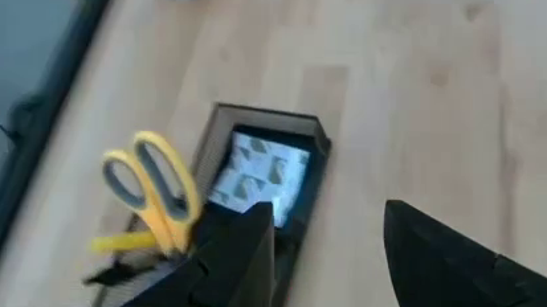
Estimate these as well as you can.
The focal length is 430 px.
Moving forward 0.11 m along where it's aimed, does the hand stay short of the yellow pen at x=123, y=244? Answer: yes
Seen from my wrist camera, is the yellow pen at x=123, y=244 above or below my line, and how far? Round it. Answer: 0.12 m down
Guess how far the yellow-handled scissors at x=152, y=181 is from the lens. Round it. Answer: around 0.29 m
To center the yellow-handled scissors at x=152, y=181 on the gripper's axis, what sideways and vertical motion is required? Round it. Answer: 0.10 m to the left / 0.07 m down
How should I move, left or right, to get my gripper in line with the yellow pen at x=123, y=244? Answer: left
